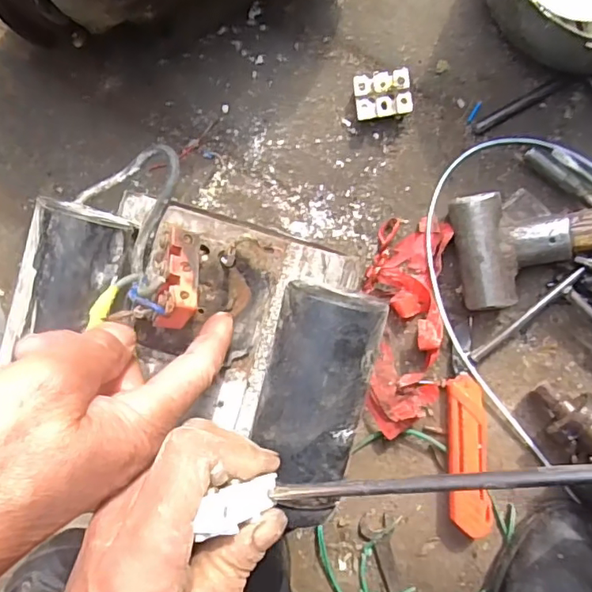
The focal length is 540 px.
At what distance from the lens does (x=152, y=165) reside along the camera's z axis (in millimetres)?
471

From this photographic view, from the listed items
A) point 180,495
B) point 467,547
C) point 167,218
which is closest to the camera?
point 180,495

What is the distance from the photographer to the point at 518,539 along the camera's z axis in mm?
462

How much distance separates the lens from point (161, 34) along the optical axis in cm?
45.2

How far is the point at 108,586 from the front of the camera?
195mm

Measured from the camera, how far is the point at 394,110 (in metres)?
0.433

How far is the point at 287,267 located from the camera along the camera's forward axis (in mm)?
308

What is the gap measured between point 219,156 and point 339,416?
0.284m

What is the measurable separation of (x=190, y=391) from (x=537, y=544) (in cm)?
36.1

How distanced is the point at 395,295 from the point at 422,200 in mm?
83

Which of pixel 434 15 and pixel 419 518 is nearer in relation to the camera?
pixel 434 15

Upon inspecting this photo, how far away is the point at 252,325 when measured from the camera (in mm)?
301

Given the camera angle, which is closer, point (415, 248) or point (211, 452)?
point (211, 452)

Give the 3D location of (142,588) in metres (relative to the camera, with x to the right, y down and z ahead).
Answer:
(-0.055, 0.105, 0.192)

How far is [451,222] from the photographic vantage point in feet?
1.435

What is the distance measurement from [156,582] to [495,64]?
439 millimetres

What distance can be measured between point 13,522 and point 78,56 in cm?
41.3

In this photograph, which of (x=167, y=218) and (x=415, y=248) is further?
(x=415, y=248)

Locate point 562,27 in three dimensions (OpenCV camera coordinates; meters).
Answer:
(0.174, -0.175, 0.350)

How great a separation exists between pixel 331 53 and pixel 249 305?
0.854ft

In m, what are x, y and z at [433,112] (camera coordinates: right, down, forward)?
(0.115, -0.153, 0.447)

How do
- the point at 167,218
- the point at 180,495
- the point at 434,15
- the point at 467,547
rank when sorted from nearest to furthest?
the point at 180,495 → the point at 167,218 → the point at 434,15 → the point at 467,547

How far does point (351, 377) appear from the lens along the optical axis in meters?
0.262
